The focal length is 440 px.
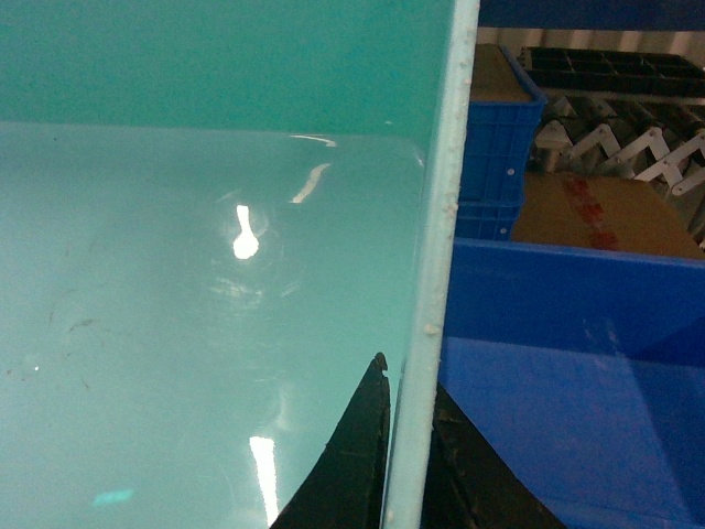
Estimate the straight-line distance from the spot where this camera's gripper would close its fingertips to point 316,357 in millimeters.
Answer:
63

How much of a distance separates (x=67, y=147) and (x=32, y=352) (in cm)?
9.3

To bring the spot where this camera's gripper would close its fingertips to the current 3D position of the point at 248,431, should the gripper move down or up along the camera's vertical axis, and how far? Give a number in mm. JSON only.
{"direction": "down", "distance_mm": 32}

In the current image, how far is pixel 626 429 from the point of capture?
0.546 m

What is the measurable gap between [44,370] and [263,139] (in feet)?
0.413

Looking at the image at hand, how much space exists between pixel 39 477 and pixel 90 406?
0.028 meters

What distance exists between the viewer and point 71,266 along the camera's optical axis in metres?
0.183

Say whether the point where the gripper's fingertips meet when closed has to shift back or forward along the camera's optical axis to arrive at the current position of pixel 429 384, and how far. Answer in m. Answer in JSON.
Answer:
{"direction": "back", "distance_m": 0.027}

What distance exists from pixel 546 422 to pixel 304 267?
549 mm

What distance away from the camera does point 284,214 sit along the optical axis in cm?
17.6

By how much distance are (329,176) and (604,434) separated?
1.937 feet

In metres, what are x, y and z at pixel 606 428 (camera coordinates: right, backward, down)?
(0.326, -0.581, 0.205)

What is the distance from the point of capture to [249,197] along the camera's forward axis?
0.180m

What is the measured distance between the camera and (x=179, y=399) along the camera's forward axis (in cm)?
16.0

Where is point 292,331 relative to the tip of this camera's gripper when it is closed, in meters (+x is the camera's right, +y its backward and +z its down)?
(-0.034, -0.062, -0.001)

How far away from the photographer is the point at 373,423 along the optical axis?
78 mm

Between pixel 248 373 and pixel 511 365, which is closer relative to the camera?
pixel 248 373

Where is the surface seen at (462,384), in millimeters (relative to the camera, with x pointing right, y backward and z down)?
(147, -638, 160)

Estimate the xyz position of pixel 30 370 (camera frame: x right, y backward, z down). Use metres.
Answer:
(-0.128, -0.170, 0.038)

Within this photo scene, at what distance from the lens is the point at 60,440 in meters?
0.159

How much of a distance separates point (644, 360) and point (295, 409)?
669mm

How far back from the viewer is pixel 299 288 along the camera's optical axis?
16.8 cm

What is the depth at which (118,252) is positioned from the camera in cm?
18.2

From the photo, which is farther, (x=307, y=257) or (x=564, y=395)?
(x=564, y=395)

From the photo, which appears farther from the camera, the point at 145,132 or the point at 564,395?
the point at 564,395
